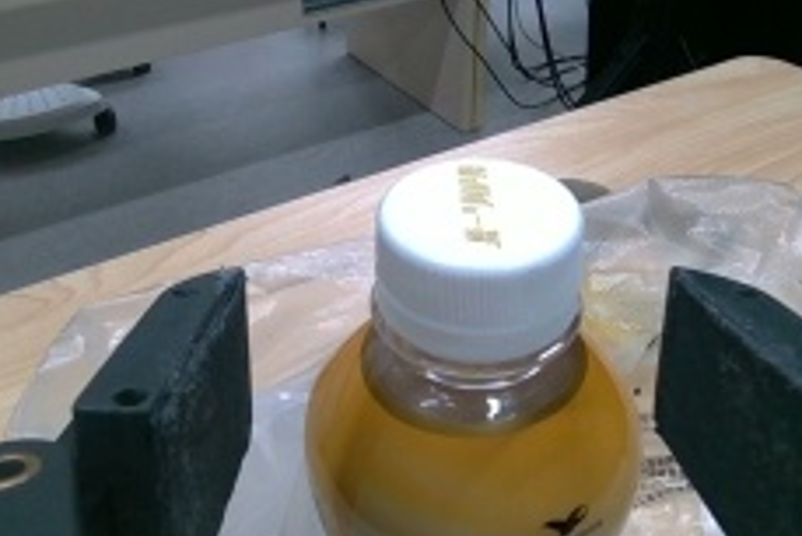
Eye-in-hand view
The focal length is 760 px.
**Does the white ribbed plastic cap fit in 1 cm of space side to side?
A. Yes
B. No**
B.

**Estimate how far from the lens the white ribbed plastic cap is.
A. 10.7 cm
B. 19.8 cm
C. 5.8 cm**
A.

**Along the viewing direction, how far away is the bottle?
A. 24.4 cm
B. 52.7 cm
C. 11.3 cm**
C.

